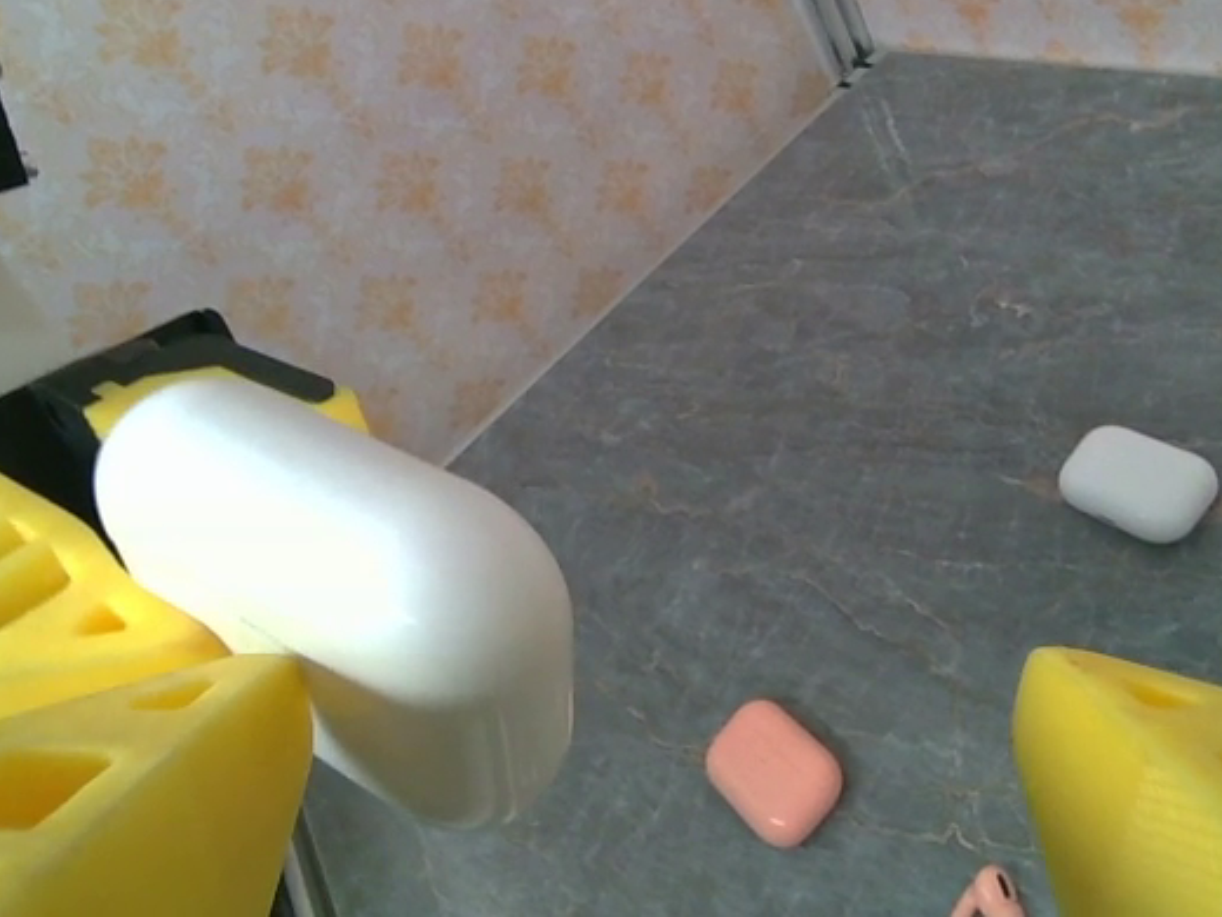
### Determine the physical width of the closed salmon-pink case. I need it in cm. A rough figure will do.
Somewhere near 6 cm.

